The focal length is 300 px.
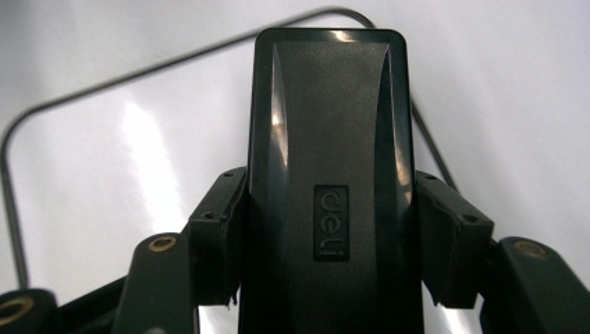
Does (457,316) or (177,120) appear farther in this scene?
(177,120)

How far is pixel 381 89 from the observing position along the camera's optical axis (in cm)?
8.5

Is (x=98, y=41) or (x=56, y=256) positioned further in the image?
(x=98, y=41)

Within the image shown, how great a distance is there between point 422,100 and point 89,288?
0.491ft

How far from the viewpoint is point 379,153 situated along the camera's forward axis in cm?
8.2

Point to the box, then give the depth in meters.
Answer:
(327, 125), 0.083 meters

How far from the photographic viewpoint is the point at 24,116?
12.7cm

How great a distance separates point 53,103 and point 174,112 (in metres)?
0.053

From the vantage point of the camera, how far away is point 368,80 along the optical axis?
0.085 meters

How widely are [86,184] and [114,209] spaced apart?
0.016 m

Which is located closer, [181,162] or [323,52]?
[323,52]

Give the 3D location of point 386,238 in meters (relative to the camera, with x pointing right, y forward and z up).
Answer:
(0.023, 0.077, -0.018)

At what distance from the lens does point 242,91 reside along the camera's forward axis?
0.126 m

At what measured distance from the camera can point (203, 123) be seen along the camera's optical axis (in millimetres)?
123

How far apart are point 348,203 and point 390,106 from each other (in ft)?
0.097

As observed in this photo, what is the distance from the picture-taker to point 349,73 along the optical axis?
8.6cm

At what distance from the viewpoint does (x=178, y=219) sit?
11.5 centimetres

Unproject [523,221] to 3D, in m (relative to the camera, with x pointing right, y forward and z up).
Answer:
(0.090, 0.118, -0.022)
